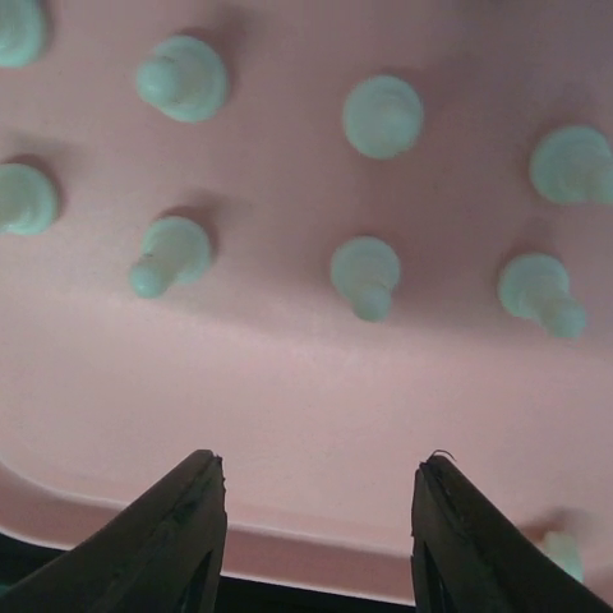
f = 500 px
### Q: how far are the fingertips from the white pawn at pixel x=17, y=203 (centimetres)? A rough figure will do. Format: JSON
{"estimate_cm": 9}

### Robot, how far forward along the tool axis is the pink tray at pixel x=65, y=388 from your fingertips (centimetres)? A rough figure will do. Format: JSON
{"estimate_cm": 4}

### On which side, left or right, of the fingers is the pink tray at pixel x=65, y=388? Format: JSON
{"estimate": "left"}

